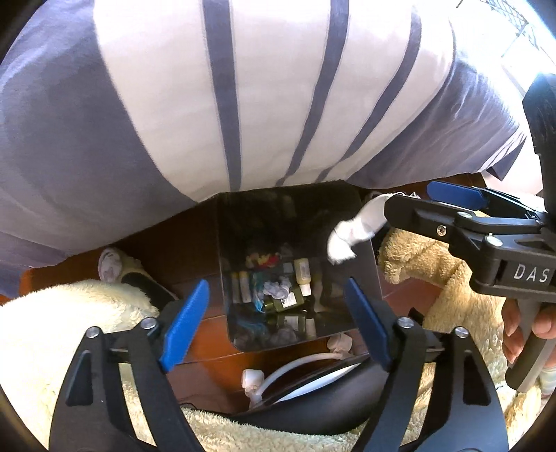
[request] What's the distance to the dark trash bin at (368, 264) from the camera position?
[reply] The camera is 25.5 centimetres from the dark trash bin at (368, 264).
